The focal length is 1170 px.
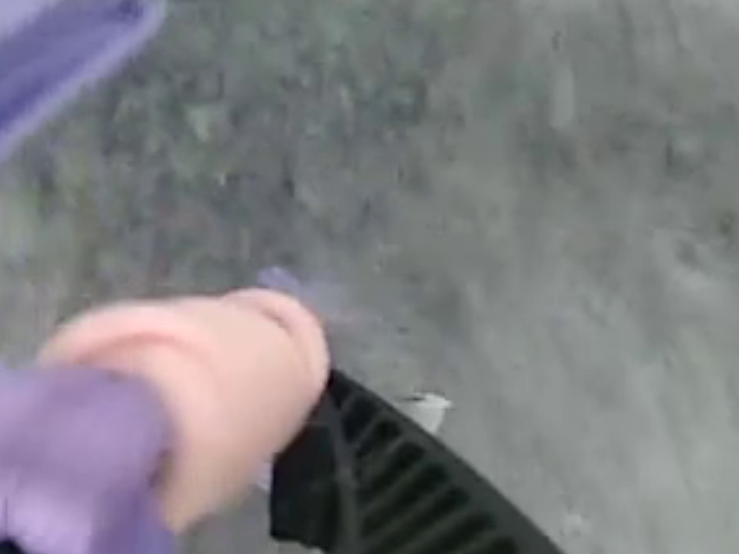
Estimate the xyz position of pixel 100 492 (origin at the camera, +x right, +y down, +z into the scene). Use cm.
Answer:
(-2.2, 1.7, 9.5)

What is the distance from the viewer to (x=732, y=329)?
24.7cm

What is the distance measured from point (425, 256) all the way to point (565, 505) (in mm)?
59

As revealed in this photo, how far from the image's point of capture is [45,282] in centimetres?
25.1

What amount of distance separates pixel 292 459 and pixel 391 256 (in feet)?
0.420

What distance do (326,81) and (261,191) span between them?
0.089 ft

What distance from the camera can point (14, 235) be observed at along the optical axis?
25.1 centimetres

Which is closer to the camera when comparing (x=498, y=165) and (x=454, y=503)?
(x=454, y=503)

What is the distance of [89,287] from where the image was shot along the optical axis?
251 millimetres

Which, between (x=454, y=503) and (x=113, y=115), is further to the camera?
(x=113, y=115)

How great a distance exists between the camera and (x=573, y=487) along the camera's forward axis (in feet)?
0.814

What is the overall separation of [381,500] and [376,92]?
148 millimetres

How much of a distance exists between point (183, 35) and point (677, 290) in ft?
0.385

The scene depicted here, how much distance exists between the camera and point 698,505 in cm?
24.7

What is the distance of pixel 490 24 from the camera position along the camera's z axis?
24.7cm

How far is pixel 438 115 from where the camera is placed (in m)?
0.248

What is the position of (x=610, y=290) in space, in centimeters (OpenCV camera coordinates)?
(5.0, 0.3, 24.7)

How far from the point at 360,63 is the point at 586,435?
0.299ft

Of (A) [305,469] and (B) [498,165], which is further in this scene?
(B) [498,165]

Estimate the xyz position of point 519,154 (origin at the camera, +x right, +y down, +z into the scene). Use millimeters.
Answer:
(32, -26, 247)

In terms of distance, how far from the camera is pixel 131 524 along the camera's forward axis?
9.7 centimetres
